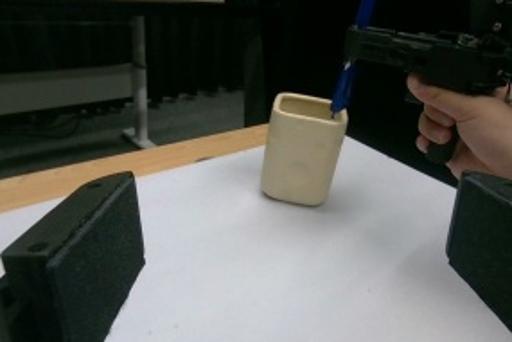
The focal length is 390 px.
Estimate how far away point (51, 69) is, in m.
1.878
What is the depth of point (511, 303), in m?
0.084
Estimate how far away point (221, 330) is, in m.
0.299
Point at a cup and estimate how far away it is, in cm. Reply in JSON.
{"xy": [306, 132], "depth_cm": 40.6}
